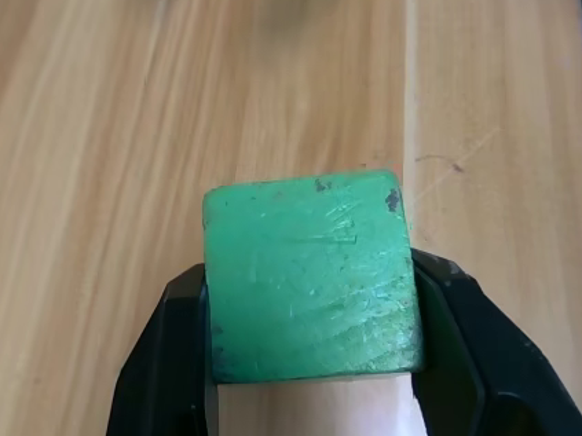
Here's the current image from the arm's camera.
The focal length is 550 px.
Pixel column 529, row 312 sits 0.245m from the camera.
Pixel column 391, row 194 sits 0.120m from the camera.
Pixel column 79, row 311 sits 0.237m from the camera.
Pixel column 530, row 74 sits 0.299m from the camera.
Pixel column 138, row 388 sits 0.087m from the camera.
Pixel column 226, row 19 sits 0.311m from the camera.
